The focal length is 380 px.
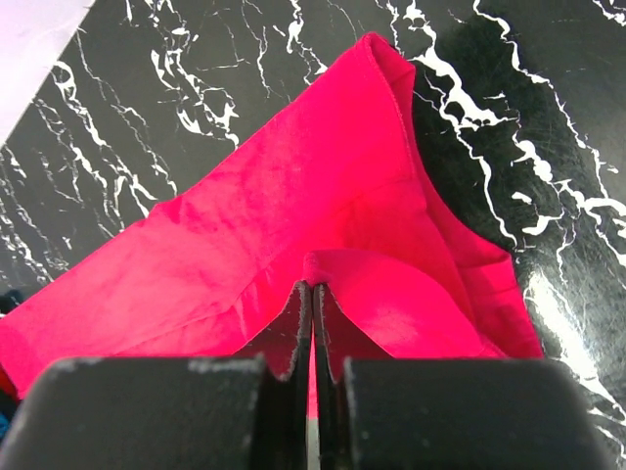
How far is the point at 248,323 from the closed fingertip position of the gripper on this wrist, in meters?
0.20

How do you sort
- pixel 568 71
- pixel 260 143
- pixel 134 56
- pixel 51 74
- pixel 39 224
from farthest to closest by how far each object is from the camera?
pixel 39 224
pixel 51 74
pixel 134 56
pixel 260 143
pixel 568 71

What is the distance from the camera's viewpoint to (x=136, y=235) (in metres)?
0.36

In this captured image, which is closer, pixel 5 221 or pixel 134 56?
pixel 134 56

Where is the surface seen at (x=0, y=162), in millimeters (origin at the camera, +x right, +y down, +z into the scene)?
(-363, -88, 434)

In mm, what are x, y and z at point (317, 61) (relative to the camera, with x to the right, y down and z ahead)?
(0, -123, 264)

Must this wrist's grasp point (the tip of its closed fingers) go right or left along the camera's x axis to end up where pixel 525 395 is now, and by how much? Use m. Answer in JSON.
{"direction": "right", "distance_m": 0.019}

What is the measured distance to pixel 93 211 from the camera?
394 mm

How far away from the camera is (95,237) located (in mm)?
403

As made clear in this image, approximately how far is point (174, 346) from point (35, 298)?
0.21 meters

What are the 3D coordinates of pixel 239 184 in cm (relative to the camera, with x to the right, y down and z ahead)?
(-6.0, -4.2, 29.4)

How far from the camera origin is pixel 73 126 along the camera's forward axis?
37.3cm

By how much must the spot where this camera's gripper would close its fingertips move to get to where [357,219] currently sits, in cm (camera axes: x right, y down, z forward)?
(2.9, -3.2, 10.8)

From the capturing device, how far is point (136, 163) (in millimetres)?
353

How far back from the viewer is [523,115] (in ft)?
0.73

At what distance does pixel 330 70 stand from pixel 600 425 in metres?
0.29

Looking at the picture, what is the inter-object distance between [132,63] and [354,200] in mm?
232

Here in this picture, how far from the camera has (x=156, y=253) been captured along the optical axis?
359 millimetres

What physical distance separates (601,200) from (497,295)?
8.0 centimetres

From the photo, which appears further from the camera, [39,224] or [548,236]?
[39,224]

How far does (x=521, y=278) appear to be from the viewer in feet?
0.81

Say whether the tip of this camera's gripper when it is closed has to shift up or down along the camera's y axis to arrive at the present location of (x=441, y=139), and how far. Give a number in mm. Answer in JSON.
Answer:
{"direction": "up", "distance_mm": 83}

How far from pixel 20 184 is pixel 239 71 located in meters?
0.32

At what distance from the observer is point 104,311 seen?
42.1 centimetres

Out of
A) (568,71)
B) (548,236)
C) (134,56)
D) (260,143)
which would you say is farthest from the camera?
(134,56)

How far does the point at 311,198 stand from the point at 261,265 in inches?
2.95

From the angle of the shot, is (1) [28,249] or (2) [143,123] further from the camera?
(1) [28,249]
